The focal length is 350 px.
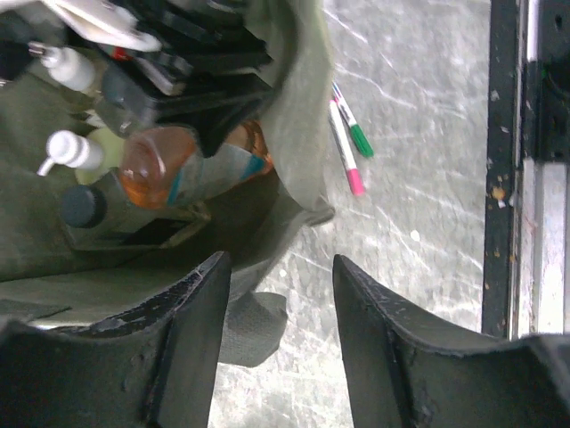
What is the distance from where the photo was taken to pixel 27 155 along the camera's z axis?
1.029ft

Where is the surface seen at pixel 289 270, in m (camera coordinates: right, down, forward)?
(0.007, 0.065, 0.420)

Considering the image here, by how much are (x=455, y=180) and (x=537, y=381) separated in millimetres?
400

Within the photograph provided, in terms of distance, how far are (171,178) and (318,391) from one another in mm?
298

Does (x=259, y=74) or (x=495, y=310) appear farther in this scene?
(x=495, y=310)

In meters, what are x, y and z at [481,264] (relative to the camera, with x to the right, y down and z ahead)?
(0.216, 0.053, 0.379)

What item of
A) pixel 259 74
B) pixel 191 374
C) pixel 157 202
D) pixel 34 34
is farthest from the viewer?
pixel 157 202

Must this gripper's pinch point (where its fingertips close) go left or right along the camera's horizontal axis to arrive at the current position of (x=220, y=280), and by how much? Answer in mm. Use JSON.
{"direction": "left", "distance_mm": 24}

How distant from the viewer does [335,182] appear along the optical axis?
0.419m

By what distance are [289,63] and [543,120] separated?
0.323 metres

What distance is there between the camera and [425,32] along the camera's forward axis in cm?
41.4

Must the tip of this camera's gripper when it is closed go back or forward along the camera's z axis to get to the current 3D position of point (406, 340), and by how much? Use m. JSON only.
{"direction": "back", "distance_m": 0.086}

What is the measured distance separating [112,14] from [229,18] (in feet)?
0.175

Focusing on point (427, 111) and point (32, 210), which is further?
point (427, 111)

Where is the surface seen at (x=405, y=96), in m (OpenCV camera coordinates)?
(0.144, -0.142, 0.411)

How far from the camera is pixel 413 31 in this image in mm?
417

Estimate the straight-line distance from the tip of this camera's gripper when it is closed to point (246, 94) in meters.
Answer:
0.111

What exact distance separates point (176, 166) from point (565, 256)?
398 mm

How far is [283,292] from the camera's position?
420mm

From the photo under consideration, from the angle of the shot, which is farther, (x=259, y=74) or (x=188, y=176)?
(x=188, y=176)

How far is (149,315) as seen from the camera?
8.1cm

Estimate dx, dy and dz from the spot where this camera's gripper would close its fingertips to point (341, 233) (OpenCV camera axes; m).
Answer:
(0.066, 0.001, 0.263)

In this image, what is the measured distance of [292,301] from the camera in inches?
16.40

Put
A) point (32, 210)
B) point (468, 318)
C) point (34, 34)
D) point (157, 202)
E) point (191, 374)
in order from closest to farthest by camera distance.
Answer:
1. point (191, 374)
2. point (34, 34)
3. point (157, 202)
4. point (32, 210)
5. point (468, 318)

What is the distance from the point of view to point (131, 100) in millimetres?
161

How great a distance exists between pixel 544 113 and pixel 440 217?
15.8 cm

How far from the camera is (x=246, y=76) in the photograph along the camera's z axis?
212 mm
